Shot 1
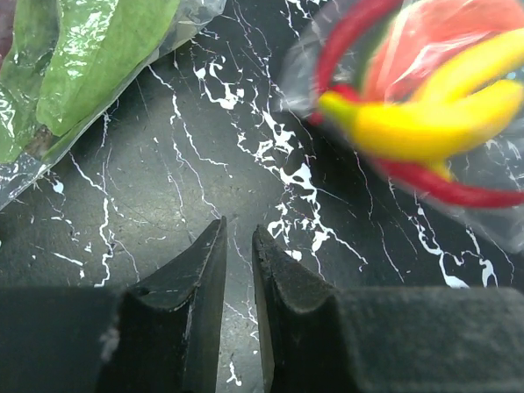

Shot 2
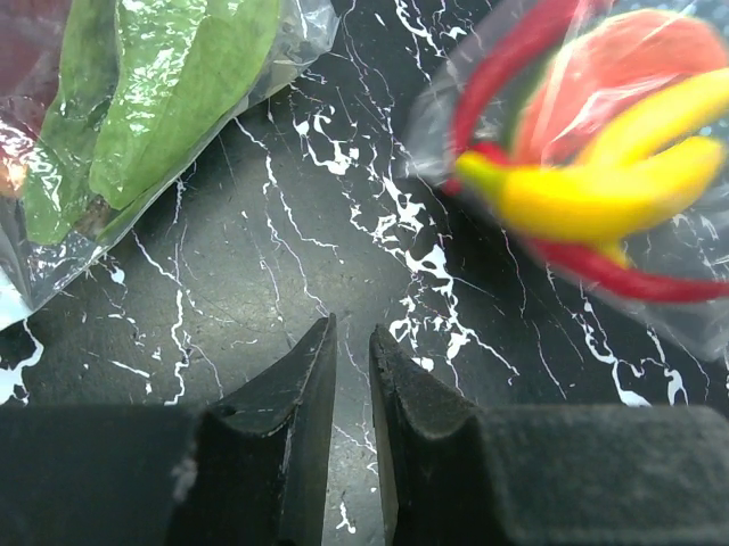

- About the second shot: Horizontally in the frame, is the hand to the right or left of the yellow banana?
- left
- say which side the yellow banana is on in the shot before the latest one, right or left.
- right
